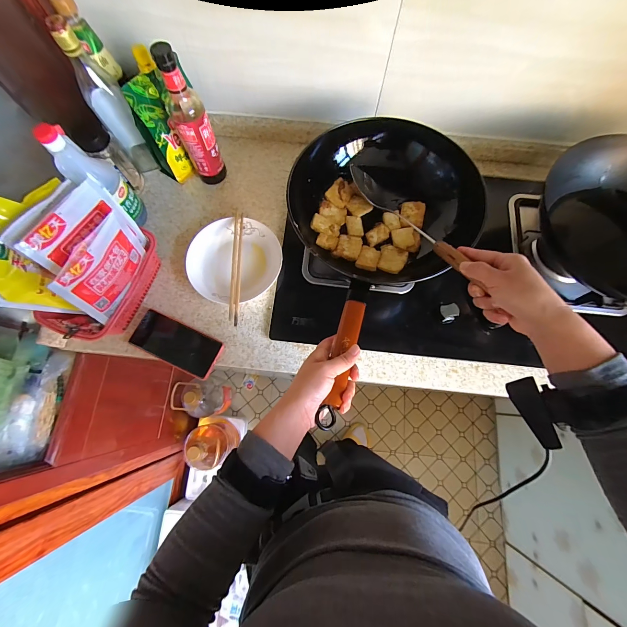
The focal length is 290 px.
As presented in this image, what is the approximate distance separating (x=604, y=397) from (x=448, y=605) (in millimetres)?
215

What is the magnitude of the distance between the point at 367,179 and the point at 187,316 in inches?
17.24

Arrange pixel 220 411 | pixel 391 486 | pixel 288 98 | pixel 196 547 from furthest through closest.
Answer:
pixel 220 411 → pixel 288 98 → pixel 391 486 → pixel 196 547

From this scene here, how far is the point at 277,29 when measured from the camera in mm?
542

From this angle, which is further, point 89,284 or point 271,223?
point 271,223

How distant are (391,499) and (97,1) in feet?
2.920

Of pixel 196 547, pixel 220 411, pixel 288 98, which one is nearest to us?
pixel 196 547

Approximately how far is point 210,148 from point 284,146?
19.2 centimetres

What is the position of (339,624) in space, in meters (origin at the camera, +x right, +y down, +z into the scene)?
(0.017, 0.204, 0.192)

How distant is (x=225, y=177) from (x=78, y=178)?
0.273 metres

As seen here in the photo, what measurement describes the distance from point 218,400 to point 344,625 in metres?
1.149

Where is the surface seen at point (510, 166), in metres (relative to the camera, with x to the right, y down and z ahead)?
(0.462, -0.344, 0.687)

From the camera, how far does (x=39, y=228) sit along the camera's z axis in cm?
38.8

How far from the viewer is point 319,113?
0.624 metres

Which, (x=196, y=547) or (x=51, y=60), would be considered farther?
(x=51, y=60)

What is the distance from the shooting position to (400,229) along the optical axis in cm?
54.0

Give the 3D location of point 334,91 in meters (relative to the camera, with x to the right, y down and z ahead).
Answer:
(0.042, -0.451, 0.598)

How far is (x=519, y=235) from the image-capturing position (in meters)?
0.612

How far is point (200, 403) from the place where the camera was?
3.298ft

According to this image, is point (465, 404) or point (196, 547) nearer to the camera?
point (196, 547)

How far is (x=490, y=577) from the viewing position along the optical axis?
1.083m

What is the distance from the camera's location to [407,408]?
1.248m

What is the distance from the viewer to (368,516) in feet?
1.042
